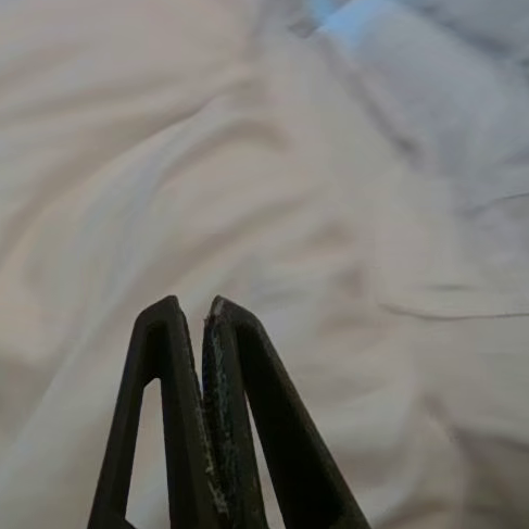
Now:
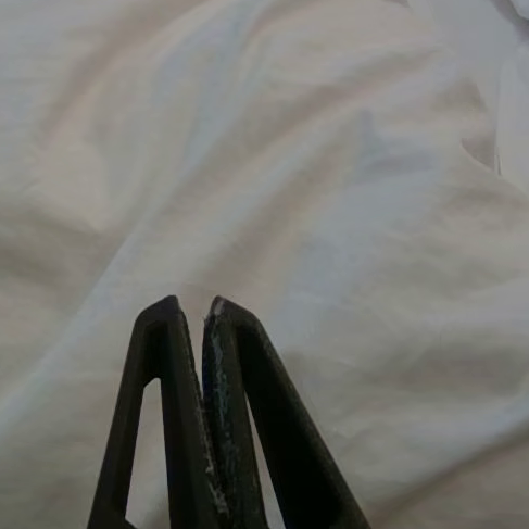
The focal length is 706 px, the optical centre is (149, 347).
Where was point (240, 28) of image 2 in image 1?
[147, 186]
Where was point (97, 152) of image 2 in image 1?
[30, 296]
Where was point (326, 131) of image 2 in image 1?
[221, 272]
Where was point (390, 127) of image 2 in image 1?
[272, 267]
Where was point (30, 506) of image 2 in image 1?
out of view
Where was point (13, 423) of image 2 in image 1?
out of view
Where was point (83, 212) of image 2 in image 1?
[20, 348]
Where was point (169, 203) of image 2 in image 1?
[94, 339]
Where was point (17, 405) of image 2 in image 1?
out of view
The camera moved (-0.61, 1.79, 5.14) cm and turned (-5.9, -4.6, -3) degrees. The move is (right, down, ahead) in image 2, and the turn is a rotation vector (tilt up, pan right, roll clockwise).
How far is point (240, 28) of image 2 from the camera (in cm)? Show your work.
Same point in image 1: (147, 186)
Lens distortion: small
Corrected for the turn = (147, 186) rotated by (5.9, 4.6, 3) degrees = (215, 108)
Disparity in y = 108 - 28 = 80 px
Pixels from centre = 108 - 347 = -239 px
Depth = (focal length * move down - pixels from centre * move ahead) / disparity = (706 * 1.79 - (-239) * 5.14) / 80 = (1263.74 - (-1228.46)) / 80 = 2492.2 / 80 = 31.2 cm
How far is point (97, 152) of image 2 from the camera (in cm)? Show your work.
Same point in image 1: (30, 296)
Lens distortion: small
Corrected for the turn = (30, 296) rotated by (5.9, 4.6, 3) degrees = (91, 218)
Disparity in y = 218 - 152 = 66 px
Pixels from centre = 218 - 347 = -129 px
Depth = (focal length * move down - pixels from centre * move ahead) / disparity = (706 * 1.79 - (-129) * 5.14) / 66 = (1263.74 - (-663.06)) / 66 = 1926.8 / 66 = 29.2 cm
